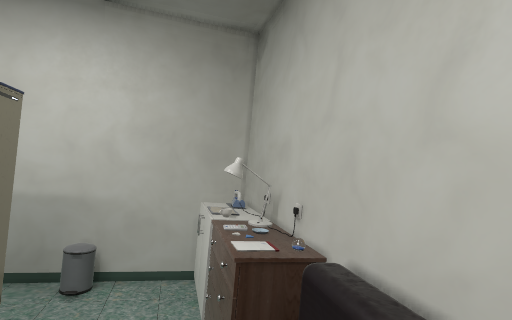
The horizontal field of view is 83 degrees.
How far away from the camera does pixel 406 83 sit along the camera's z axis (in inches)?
39.29

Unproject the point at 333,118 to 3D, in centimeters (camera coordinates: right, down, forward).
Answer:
(38.8, -20.8, 144.5)

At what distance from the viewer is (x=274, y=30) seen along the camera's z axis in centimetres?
256.0

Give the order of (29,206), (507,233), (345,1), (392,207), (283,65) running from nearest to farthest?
(507,233), (392,207), (345,1), (283,65), (29,206)

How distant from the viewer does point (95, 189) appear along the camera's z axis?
2667mm

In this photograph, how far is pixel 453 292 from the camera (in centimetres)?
76.8

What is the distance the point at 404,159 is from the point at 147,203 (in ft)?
7.951

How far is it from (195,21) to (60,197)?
82.52 inches

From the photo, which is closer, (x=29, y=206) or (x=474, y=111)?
(x=474, y=111)

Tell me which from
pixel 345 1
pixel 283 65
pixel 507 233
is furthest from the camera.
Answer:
pixel 283 65

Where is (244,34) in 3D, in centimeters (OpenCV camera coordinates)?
(-12.1, -132.1, 304.0)

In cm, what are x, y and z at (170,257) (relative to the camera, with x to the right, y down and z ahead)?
(-84.4, 96.2, 285.1)

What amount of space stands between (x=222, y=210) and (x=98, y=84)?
1697mm

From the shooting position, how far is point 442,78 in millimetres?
862

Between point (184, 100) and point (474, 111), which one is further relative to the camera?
point (184, 100)

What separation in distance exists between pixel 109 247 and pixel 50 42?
1.919 m

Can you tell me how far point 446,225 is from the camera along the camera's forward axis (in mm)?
805

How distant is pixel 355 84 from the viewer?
1.290 m

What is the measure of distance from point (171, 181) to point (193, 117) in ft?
2.209

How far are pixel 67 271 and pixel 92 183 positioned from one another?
75.7 cm

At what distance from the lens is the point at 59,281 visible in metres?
2.591

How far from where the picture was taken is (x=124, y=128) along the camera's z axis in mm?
2730

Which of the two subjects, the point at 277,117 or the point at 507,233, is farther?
the point at 277,117
